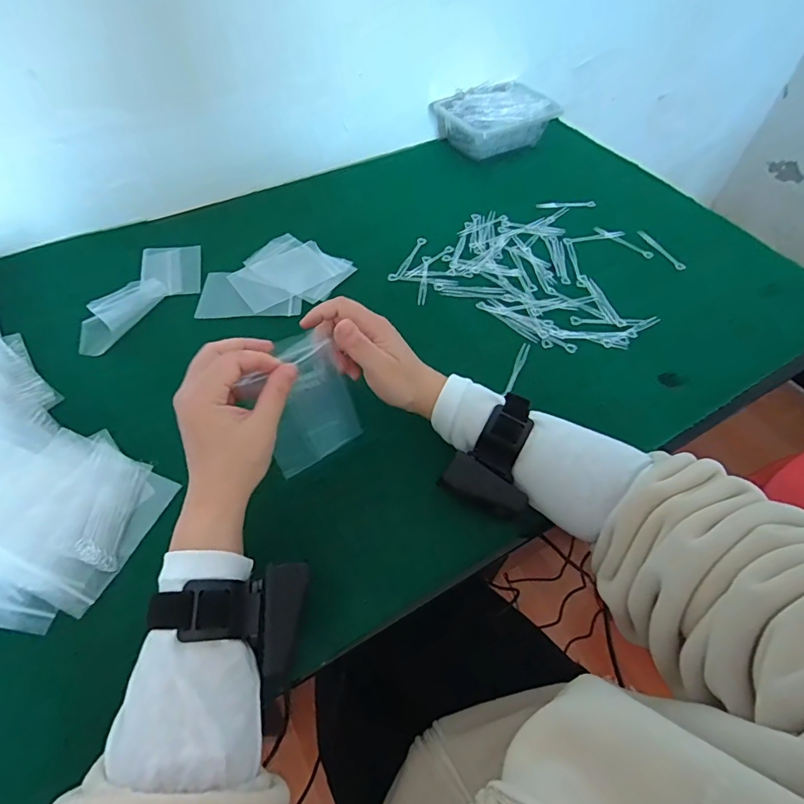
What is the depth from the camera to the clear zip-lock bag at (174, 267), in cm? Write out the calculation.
Edge pixels: (140, 270), (201, 270)
Actual span across the view ≈ 7.5 cm
Span in the image = 201 − 140 = 61 px
Focal length ≈ 460 px
Depth = focal length × actual span ÷ span in the image = 460 × 7.5 ÷ 61 = 56.6 cm
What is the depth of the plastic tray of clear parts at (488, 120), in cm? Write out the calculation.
Edge pixels: (440, 136), (557, 103)
Actual span across the view ≈ 19.9 cm
Span in the image = √((557 − 440)² + (136 − 103)²) = 122 px
Depth = focal length × actual span ÷ span in the image = 460 × 19.9 ÷ 122 = 75.0 cm
